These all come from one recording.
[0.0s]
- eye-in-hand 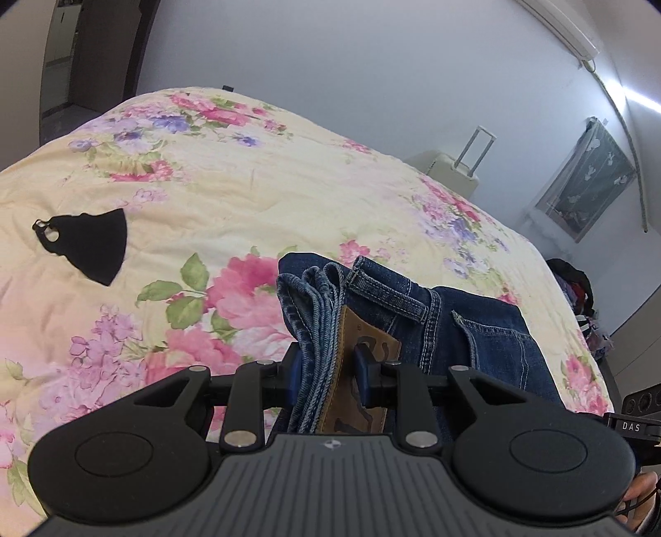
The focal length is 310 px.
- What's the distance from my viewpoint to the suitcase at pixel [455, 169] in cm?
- 186.5 centimeters.
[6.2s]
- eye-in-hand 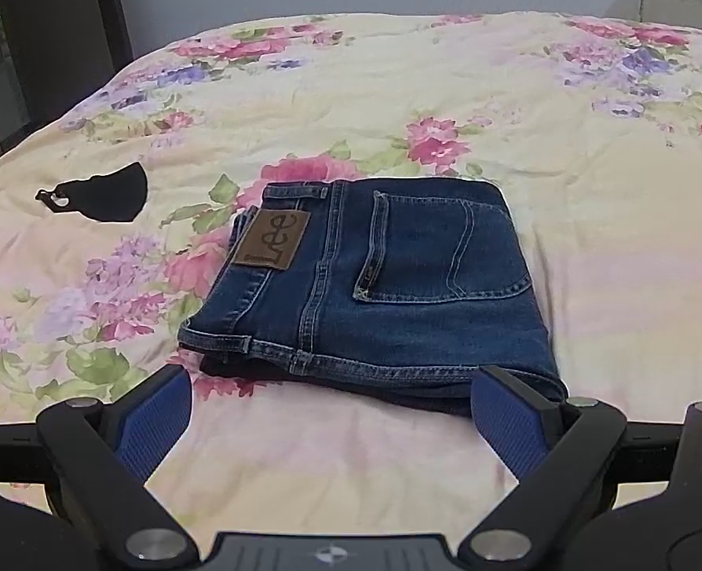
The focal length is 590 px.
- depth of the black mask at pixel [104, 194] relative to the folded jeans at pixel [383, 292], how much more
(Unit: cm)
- 22.6 centimeters.
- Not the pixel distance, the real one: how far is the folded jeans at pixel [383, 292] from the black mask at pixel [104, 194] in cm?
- 41.6 centimeters.
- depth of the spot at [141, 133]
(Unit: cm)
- 81.6 centimeters.
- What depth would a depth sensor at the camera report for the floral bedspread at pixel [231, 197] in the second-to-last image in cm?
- 49.1 centimeters.
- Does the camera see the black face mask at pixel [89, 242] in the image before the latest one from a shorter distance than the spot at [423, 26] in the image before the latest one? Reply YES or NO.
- YES.
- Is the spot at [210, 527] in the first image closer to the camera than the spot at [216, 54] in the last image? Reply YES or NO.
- YES.
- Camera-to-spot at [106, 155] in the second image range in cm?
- 74.3 centimeters.
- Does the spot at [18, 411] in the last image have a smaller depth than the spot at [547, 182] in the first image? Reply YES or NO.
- YES.
